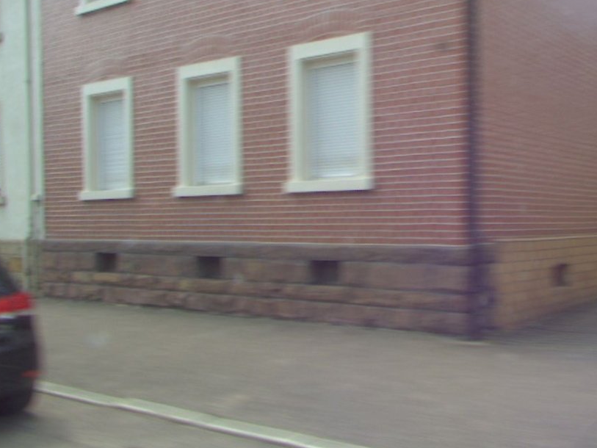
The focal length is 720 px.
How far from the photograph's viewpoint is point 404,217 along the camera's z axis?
334 inches

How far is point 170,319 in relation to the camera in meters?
10.6

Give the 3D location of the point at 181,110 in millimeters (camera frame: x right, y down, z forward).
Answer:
(-1666, -1616, 11384)

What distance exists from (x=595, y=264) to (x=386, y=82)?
4.55 meters

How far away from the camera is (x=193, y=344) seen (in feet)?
27.9

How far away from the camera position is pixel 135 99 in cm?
1228

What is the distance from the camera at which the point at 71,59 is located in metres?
13.5

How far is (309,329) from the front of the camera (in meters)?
9.10

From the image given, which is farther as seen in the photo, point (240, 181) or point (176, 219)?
point (176, 219)

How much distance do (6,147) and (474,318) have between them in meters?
10.5

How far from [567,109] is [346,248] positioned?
3.85 m

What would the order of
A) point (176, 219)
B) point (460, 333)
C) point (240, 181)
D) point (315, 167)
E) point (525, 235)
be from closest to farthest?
point (460, 333) < point (525, 235) < point (315, 167) < point (240, 181) < point (176, 219)

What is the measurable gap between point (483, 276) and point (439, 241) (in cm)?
65

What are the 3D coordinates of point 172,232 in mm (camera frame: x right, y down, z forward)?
(-1836, 122, 11597)

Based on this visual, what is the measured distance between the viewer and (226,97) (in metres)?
11.0

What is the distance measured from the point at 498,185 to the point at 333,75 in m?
2.62

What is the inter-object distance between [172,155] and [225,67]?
66.0 inches

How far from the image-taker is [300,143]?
9679 mm

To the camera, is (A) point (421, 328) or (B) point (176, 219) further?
(B) point (176, 219)

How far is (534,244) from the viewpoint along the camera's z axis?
8.96 meters

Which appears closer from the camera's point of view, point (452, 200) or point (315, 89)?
point (452, 200)

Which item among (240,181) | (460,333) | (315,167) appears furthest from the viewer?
(240,181)

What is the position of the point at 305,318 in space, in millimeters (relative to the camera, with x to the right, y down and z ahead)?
(120, 1174, 9523)
